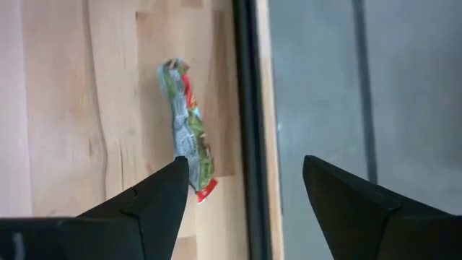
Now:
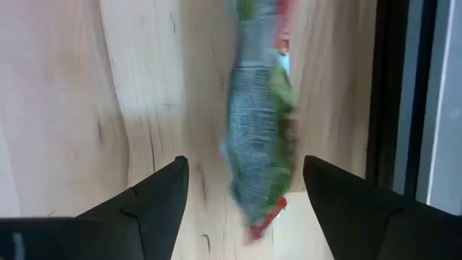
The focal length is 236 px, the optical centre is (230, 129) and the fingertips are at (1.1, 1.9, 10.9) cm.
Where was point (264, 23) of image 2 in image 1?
[182, 98]
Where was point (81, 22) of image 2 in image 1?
[84, 91]
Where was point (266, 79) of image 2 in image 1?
[188, 122]
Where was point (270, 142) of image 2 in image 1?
[197, 150]
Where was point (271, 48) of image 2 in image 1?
[187, 108]
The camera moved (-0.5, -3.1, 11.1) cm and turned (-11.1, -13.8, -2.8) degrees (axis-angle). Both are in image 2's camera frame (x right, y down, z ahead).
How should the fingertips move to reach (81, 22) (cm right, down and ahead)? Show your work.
Same point in image 1: (84, 91)
Lens distortion: small
With the camera's turn undone = (84, 91) rotated by (11.1, 13.8, 2.8) degrees = (151, 43)
Parallax in x = 151 - 81 = 70 px
Pixels from centre = 151 - 230 = -79 px
Depth = (focal length × move right - pixels from centre × move ahead) / parallax = (236 × (-0.5) - (-79) × 11.1) / 70 = (-118 - (-876.9)) / 70 = 758.9 / 70 = 10.8 cm
Right of the camera = (x - centre x) × depth / focal length = (81 - 230) × 10.8 / 236 = -6.8 cm
Down from the camera = (y - centre y) × depth / focal length = (22 - 129) × 10.8 / 236 = -4.9 cm
From the fingertips = (right, down, depth) - fingertips = (-6.8, -4.9, 10.8) - (1.1, 1.9, 10.9) = (-7.9, -6.8, -0.1) cm
Would the fingertips close on that exact spot? no
